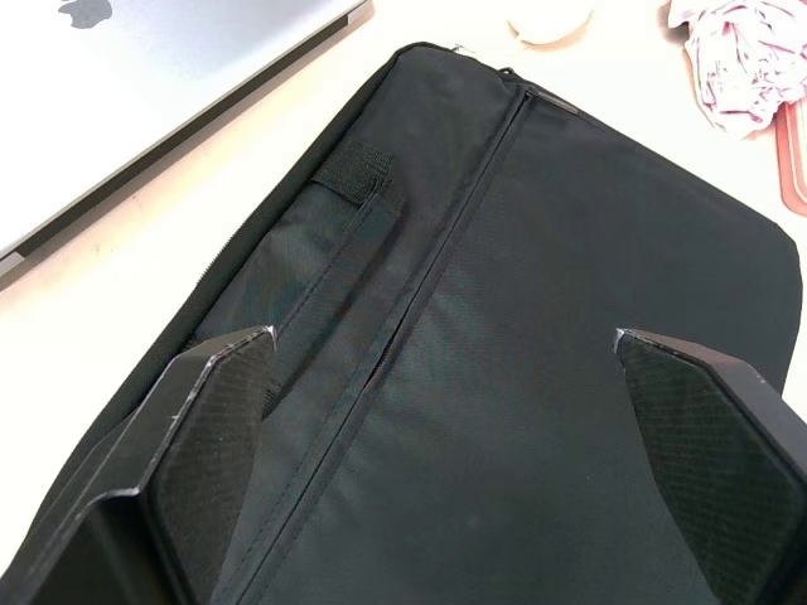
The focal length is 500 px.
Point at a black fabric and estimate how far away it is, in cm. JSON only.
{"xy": [733, 494], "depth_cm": 6.8}
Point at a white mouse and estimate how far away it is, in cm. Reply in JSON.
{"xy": [542, 22], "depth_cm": 40.1}
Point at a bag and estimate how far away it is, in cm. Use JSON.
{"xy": [424, 440], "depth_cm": 23.0}
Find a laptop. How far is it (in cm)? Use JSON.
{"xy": [203, 57], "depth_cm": 29.9}
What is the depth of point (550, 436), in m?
0.241
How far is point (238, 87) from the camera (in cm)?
30.2
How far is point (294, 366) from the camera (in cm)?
23.3
